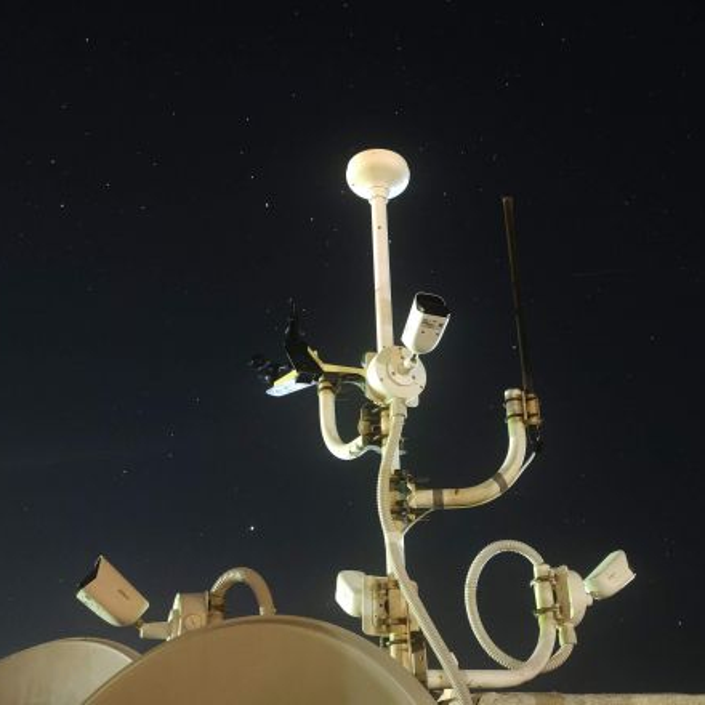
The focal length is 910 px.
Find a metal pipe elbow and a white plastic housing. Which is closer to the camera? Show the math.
Metal pipe elbow: at (332, 427), depth ~ 186.2 cm
White plastic housing: at (111, 595), depth ~ 167.7 cm
Comparison: 167.7 < 186.2
Closer: white plastic housing
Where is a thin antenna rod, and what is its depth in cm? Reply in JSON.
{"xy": [516, 289], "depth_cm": 191.6}
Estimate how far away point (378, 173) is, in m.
1.976
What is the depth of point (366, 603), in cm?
155.7
